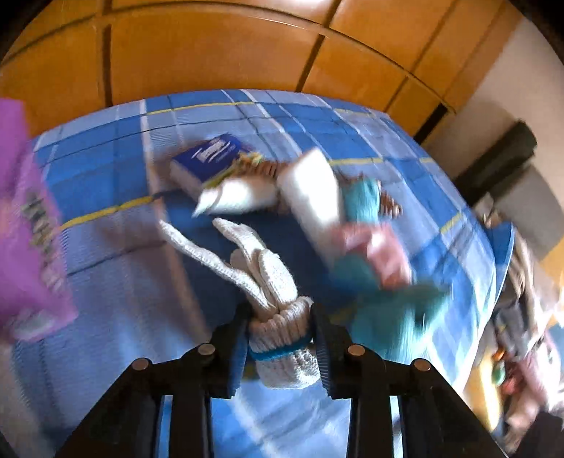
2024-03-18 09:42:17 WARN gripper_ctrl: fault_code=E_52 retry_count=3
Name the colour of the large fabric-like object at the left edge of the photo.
Purple
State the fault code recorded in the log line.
E_52
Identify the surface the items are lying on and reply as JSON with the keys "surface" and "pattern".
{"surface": "cloth-covered table", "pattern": "plaid"}
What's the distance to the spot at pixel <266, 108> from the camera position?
32 cm
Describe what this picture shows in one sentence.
A black two-fingered gripper is at a white knitted item with two long ear-like strips, with a small pile of assorted items behind it on a checked cloth.
